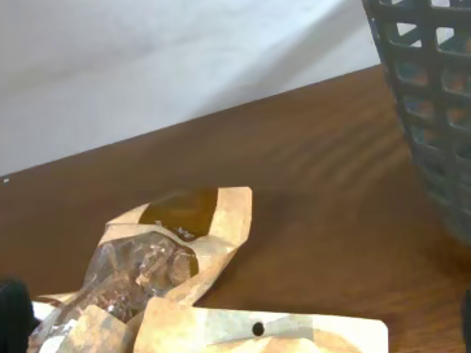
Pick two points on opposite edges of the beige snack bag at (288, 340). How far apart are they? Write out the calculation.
Real span ≈ 14.6 cm
Edges: (136, 340), (387, 340)
Span in pixels = 387 - 136 = 251 px
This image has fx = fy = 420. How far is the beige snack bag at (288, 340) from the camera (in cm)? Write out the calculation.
Depth = focal length * real span / span in pixels = 420 * 14.6 / 251 = 24.4 cm
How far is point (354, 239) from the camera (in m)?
0.335
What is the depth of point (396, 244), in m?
0.318
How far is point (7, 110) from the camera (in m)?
0.631
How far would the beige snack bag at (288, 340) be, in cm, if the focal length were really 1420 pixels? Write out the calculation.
Depth = focal length * real span / span in pixels = 1420 * 14.6 / 251 = 82.6 cm
